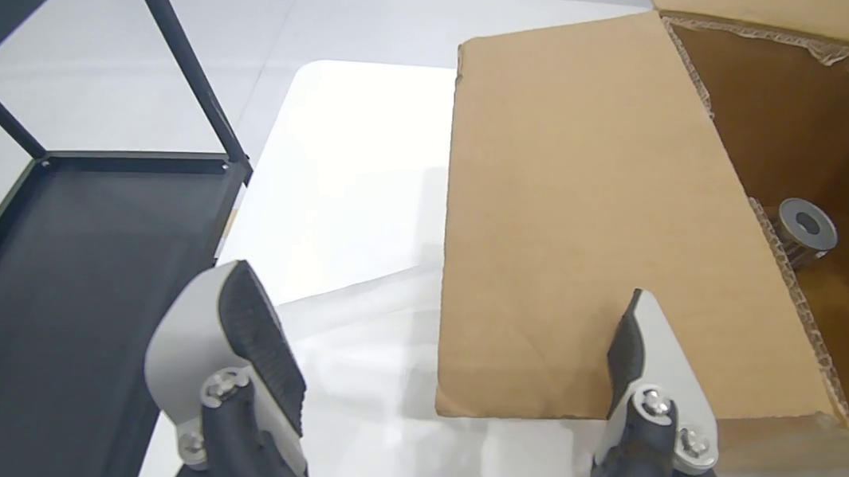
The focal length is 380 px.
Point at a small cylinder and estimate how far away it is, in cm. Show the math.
Pixel: (805, 231)
Edge pixels: (791, 197), (818, 258)
Size in pixels = √((818 − 791)² + (258 − 197)²) = 67 px
Actual size ≈ 4.7 cm
Depth = focal length × actual size / size in pixels = 380 × 4.7 / 67 = 26.7 cm
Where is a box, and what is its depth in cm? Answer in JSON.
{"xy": [611, 152], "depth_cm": 16.3}
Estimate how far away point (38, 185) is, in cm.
58.5
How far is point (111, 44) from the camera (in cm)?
142.9
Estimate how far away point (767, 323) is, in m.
0.119
